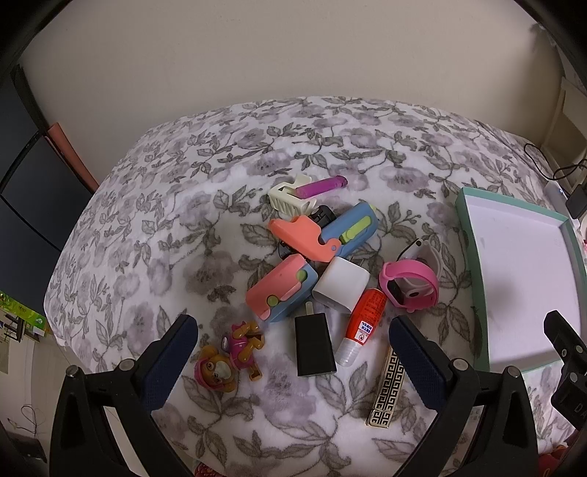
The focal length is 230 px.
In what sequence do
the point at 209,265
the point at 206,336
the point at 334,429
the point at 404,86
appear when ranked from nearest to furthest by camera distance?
the point at 334,429 < the point at 206,336 < the point at 209,265 < the point at 404,86

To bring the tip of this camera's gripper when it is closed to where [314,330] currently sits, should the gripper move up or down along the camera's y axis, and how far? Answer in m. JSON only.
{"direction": "down", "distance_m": 0.028}

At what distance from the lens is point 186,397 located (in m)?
0.189

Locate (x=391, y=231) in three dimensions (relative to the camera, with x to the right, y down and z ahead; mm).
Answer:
(116, -24, 247)

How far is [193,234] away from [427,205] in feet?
1.061

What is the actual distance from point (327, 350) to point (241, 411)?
0.111 m

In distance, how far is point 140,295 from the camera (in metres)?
0.263

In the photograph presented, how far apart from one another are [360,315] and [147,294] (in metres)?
0.271

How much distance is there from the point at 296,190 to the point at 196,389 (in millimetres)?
251

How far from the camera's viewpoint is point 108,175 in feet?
1.678

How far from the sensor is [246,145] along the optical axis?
38.9 cm

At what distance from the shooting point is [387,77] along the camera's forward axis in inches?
14.80

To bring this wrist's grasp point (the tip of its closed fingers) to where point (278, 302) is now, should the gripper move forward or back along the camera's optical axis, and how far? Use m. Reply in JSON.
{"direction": "forward", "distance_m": 0.079}

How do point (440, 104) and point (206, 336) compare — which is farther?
point (440, 104)

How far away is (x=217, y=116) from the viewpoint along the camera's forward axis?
497mm

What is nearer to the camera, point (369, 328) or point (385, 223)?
point (369, 328)

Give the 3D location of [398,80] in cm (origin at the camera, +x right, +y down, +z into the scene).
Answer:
(25.0, -40.7, 37.3)

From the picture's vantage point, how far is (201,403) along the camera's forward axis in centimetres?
18.4

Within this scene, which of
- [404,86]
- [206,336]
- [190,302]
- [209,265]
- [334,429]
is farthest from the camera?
[404,86]

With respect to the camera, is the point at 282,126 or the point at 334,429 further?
the point at 282,126

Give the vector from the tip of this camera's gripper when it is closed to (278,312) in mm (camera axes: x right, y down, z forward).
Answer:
(-13, 22, 78)

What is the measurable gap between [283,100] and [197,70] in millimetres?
290

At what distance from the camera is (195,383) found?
7.71 inches

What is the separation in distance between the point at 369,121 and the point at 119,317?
1.796 feet

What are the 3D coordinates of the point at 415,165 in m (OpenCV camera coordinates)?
(0.188, -0.133, 0.292)

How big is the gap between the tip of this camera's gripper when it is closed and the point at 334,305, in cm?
8.3

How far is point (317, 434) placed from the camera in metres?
0.156
